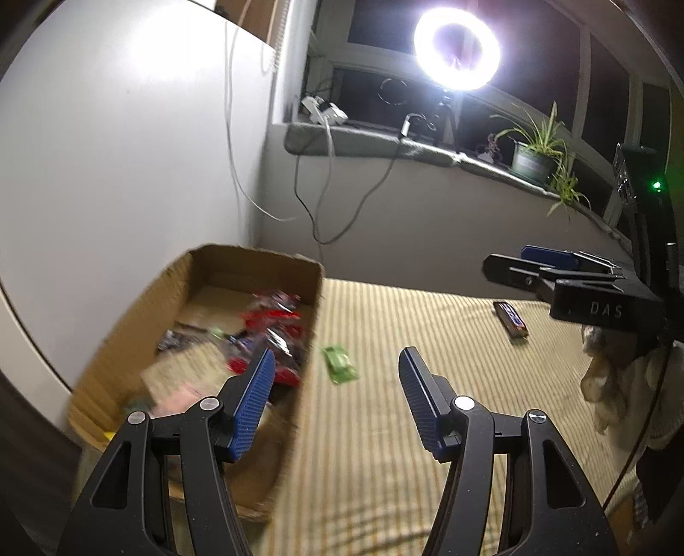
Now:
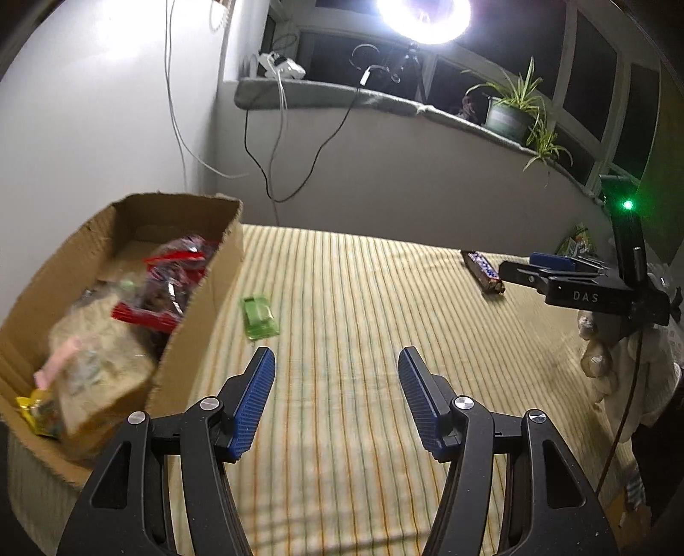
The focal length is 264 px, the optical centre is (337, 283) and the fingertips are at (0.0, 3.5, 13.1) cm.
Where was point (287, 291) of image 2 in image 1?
[359, 342]
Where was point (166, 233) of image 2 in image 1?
[243, 283]
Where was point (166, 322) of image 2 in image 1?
[287, 377]
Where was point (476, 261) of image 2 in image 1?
[505, 310]
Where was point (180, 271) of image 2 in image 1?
[284, 330]
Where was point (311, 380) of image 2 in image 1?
[384, 413]
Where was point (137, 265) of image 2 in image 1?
[219, 312]
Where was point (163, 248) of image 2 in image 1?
[256, 304]
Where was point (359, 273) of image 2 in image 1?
[414, 325]
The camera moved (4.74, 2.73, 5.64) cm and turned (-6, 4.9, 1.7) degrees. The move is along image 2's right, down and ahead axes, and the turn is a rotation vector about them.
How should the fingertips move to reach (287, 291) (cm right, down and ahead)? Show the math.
Match in image 1: (359, 342)
Lens distortion: small
Corrected for the turn = (359, 342) rotated by (6, -4.9, -1.7) degrees = (337, 313)
Shift in x = 337 - 287 = 50 px
Pixels from centre = 337 - 337 = 0 px
Depth = (focal length · move right - pixels from centre · move ahead) / shift = (264 · 4.74 - 0 · 5.64) / 50 = (1251.36 - 0) / 50 = 1251.36 / 50 = 25.0 cm
Right of the camera = (x - centre x) · depth / focal length = (287 - 337) · 25.0 / 264 = -4.7 cm
Down from the camera = (y - centre y) · depth / focal length = (291 - 283) · 25.0 / 264 = 0.8 cm
Offset = (right, down, depth) - fingertips = (-4.7, 0.8, 25.0) - (0.0, 3.5, 13.1) = (-4.7, -2.7, 11.9) cm
Between the fingers? no
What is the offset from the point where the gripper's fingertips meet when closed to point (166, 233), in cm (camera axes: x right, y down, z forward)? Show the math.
Match in image 1: (243, 283)
Lens distortion: too large to triangulate
Depth by eye ≈ 25.0 cm
Right of the camera ≈ -19.3 cm
Down from the camera ≈ -5.7 cm
Offset = (right, down, depth) - fingertips = (-19.3, -5.7, 25.0) - (0.0, 3.5, 13.1) = (-19.3, -9.2, 11.9) cm
Between the fingers? no
